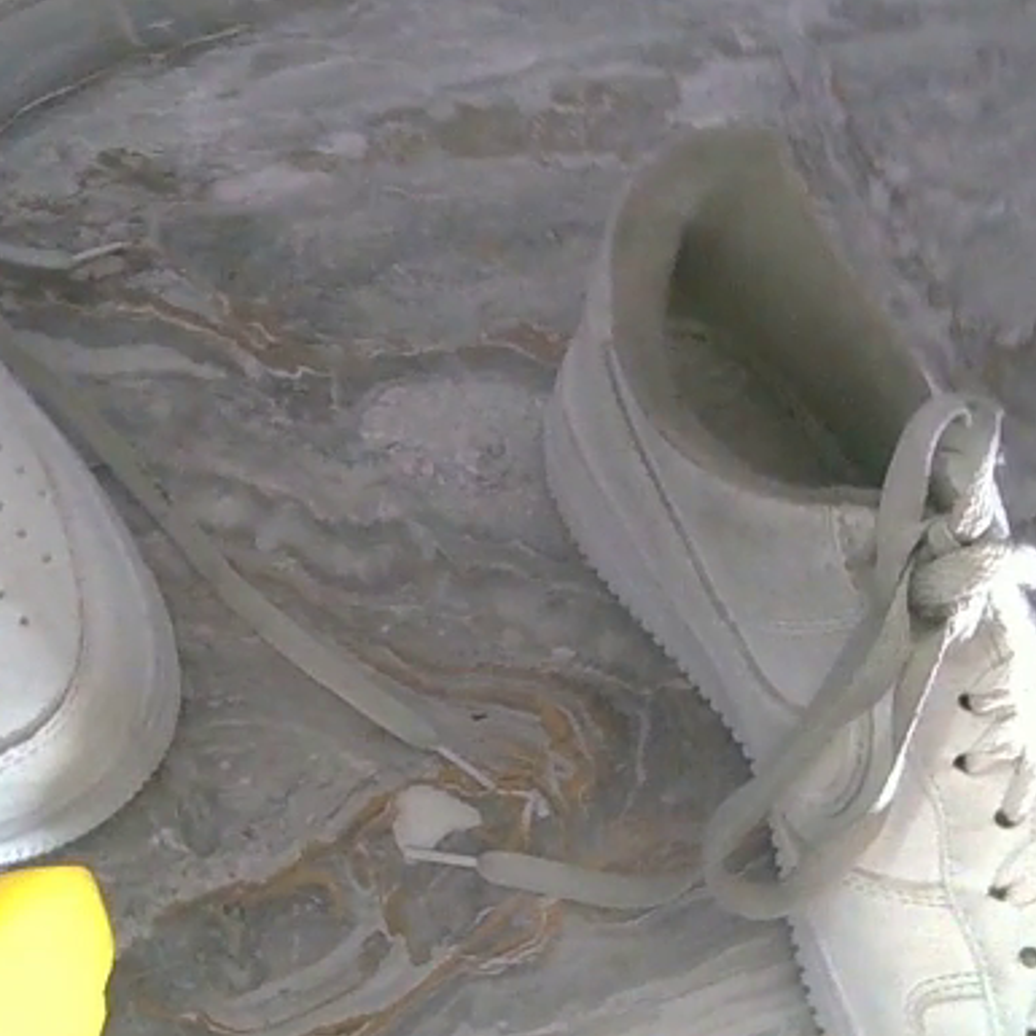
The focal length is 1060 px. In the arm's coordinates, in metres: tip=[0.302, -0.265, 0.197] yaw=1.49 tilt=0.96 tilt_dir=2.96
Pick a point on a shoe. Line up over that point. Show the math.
Shoe: at (768, 483)
Going straight down, the gripper lands at: (490, 1034)
Error right in the picture ~ 0.049 m
Error up in the picture ~ 0.098 m
Picture right, in the arm's axes = (cos(yaw), sin(yaw)) = (cos(1.49), sin(1.49)) = (0.081, 0.997)
Picture up, in the arm's axes = (-sin(yaw), cos(yaw)) = (-0.997, 0.081)
Move = error right * picture right + error up * picture up = 0.049 * (0.081, 0.997) + 0.098 * (-0.997, 0.081) = (-0.094, 0.057) m
Target = tip + move = (0.302, -0.265) + (-0.094, 0.057) = (0.208, -0.208) m
Distance to move = sqrt((-0.094)**2 + 0.057**2) = 0.110 m
Lined up to begin with (within 0.02 m)? 0.110 >= 0.02, so no
